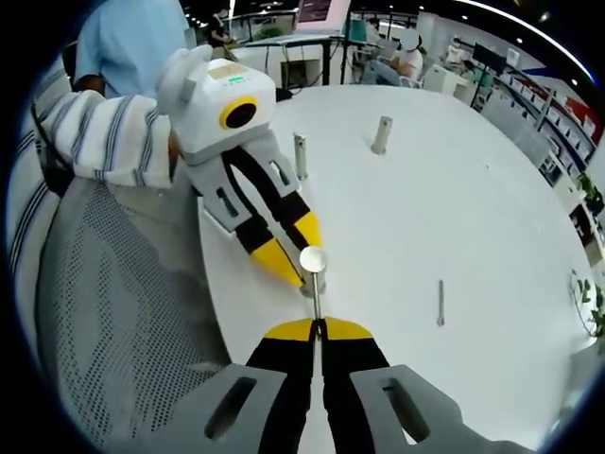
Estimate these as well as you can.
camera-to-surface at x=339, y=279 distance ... 192 millimetres
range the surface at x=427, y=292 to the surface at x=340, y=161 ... 220 millimetres
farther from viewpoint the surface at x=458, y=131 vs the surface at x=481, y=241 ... The surface at x=458, y=131
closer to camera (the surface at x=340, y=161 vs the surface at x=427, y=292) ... The surface at x=427, y=292
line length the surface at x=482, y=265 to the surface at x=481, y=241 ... 40 millimetres
